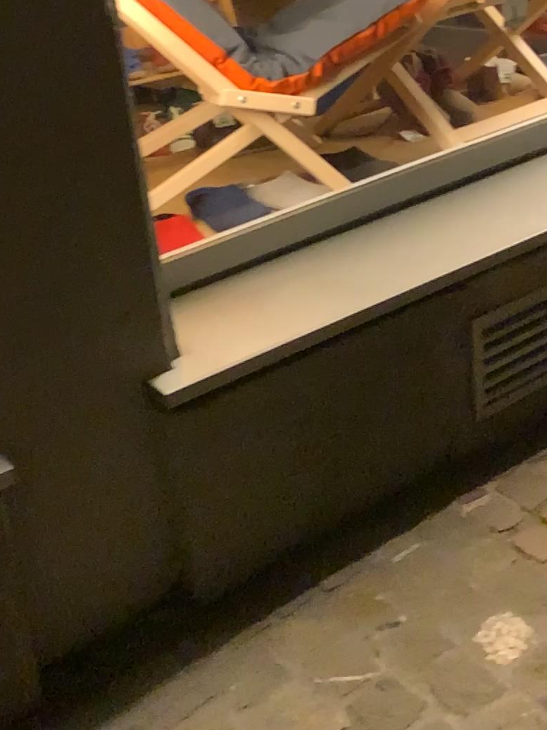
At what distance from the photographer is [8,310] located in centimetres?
160

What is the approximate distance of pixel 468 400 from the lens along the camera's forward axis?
2.23 m

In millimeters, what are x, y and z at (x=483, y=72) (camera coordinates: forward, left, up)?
(3208, -615, 849)

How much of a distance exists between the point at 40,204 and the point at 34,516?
502 mm

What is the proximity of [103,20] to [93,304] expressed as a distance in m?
0.43

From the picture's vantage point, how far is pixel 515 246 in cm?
215

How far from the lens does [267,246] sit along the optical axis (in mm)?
2101

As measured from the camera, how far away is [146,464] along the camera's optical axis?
1.86 m

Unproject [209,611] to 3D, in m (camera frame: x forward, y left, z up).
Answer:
(1.95, 0.11, -0.41)

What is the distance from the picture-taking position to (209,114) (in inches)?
90.3

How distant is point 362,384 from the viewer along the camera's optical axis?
2.03m

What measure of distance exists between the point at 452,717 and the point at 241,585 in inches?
17.2

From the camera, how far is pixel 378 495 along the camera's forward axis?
84.5 inches

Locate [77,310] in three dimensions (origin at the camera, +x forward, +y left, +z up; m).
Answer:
(1.68, 0.30, 0.08)

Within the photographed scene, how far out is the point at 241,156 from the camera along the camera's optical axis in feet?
7.86
